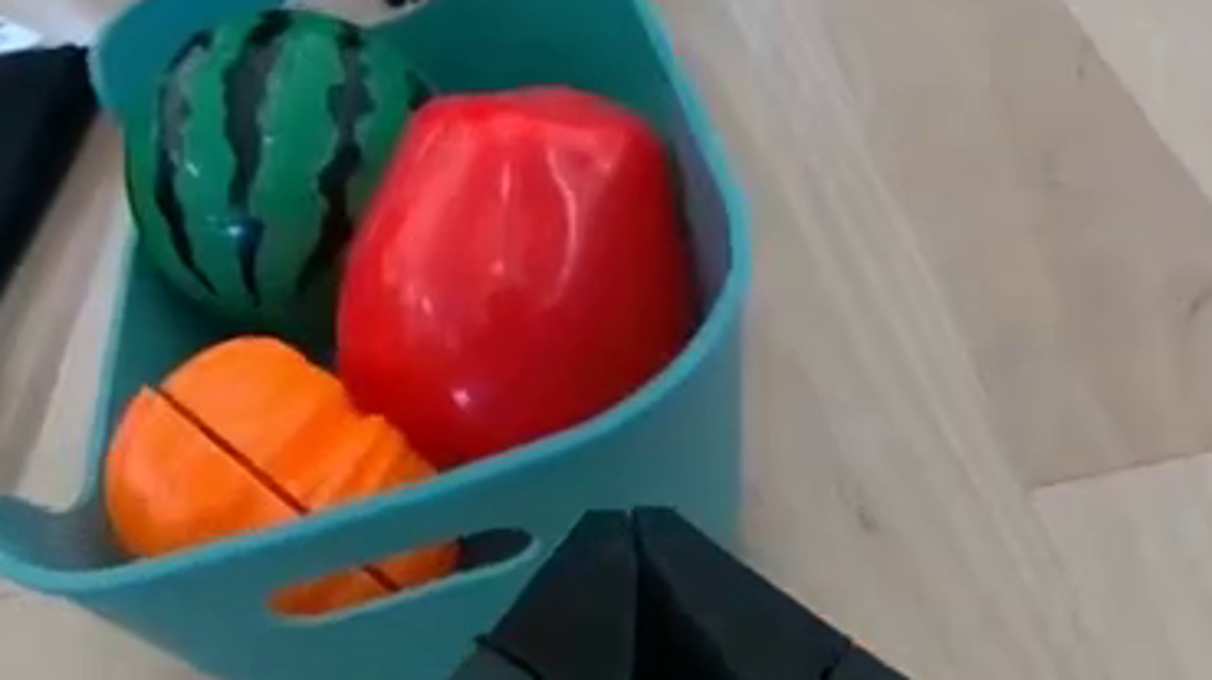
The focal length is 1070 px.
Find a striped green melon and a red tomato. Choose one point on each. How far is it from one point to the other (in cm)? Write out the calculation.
Striped green melon: pixel (293, 90), depth ≈ 17.6 cm
Red tomato: pixel (520, 310), depth ≈ 13.7 cm
Offset in the image plane ≈ 5.4 cm
Depth offset = 17.6 - 13.7 = 3.9 cm
Straight-line distance = sqrt(offset in the image plane^2 + depth offset^2) = sqrt(5.4^2 + 3.9^2) = 6.7 cm
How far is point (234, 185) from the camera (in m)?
0.172
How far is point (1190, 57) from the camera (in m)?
0.203
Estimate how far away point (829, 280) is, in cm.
19.1
